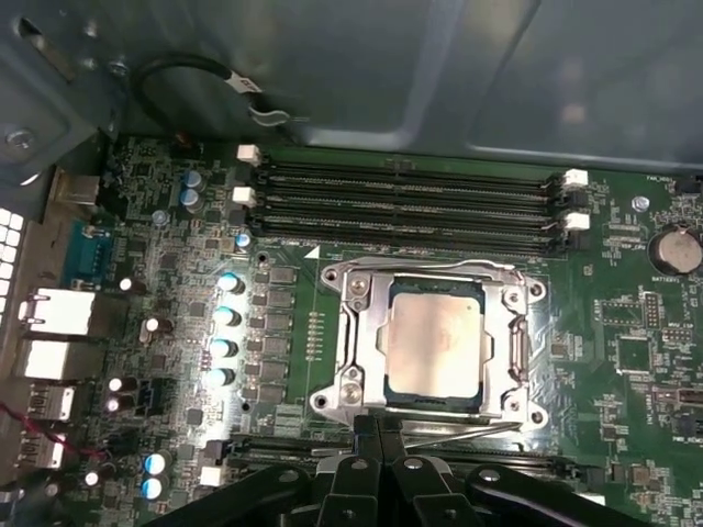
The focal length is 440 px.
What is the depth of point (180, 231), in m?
0.202
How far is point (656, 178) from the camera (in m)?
0.212
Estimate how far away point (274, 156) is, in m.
0.209
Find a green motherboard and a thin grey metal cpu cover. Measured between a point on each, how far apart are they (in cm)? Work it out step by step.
Green motherboard: at (615, 331), depth ≈ 19.7 cm
Thin grey metal cpu cover: at (363, 331), depth ≈ 18.9 cm
Gap across the image ≈ 11.5 cm
Depth gap = 19.7 − 18.9 = 0.8 cm
Total distance = √(gap across the image² + depth gap²) = √(11.5² + 0.8²) = 11.5 cm
